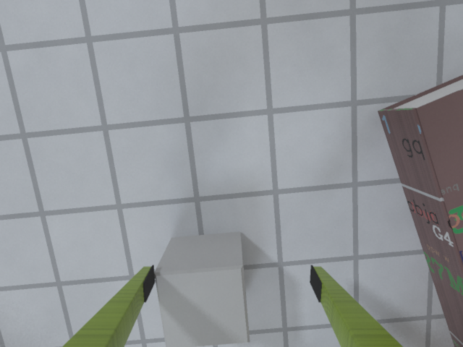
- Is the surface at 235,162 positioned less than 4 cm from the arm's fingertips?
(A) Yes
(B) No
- (B)
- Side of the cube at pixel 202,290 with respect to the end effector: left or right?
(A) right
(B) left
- (B)
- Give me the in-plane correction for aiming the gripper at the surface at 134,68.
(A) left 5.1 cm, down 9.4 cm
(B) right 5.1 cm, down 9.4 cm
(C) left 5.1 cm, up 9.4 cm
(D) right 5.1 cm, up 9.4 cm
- (C)
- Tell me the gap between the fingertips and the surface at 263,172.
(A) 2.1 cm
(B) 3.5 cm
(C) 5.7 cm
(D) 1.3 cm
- (C)
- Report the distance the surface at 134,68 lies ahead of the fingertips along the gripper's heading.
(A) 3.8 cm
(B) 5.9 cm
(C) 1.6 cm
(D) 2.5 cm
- (A)
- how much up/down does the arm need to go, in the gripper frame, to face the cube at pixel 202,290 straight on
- Down 0.7 cm
